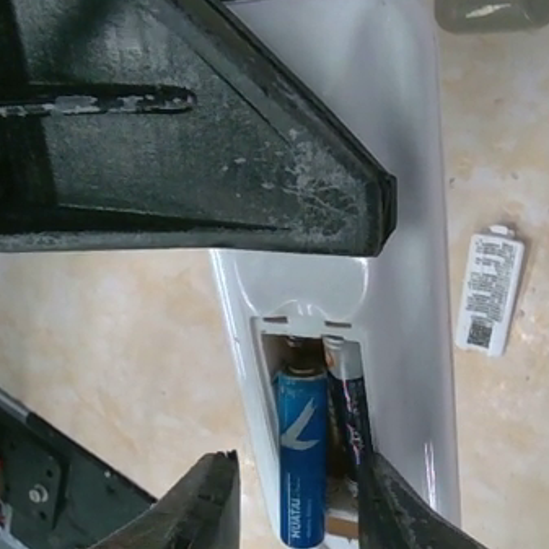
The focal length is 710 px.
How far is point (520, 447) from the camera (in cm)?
33.7
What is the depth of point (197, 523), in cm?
9.9
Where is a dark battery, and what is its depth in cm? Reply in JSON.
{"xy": [349, 401], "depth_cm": 14.2}
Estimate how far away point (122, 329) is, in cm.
44.7
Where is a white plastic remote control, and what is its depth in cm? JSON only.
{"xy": [412, 132], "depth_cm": 11.4}
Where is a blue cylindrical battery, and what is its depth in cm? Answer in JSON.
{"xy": [300, 440], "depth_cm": 14.9}
